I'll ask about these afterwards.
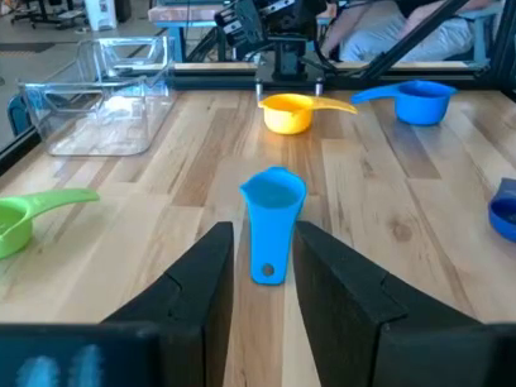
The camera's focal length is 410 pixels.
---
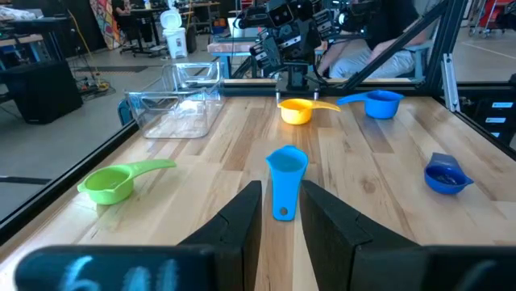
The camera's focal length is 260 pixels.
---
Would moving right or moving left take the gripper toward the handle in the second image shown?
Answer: left
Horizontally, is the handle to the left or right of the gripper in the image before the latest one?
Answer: left
